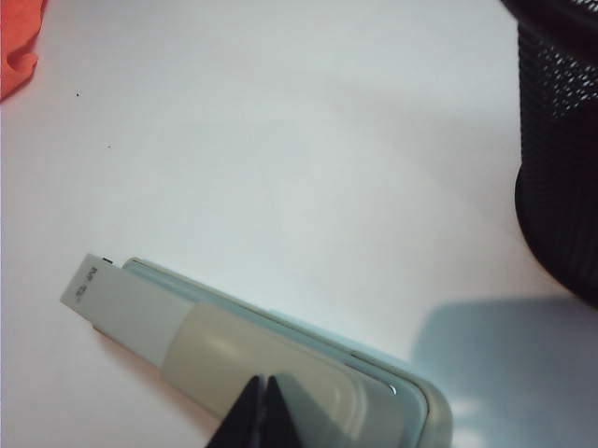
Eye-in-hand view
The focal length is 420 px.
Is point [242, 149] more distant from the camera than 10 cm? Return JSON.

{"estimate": true}

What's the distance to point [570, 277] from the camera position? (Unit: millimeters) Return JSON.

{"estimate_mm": 126}

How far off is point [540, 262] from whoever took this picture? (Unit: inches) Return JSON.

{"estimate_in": 5.3}

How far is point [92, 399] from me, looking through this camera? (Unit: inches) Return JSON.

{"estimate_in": 7.4}

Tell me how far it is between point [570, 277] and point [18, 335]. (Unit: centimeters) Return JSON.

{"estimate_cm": 25.8}

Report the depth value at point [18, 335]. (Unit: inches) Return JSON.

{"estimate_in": 9.0}

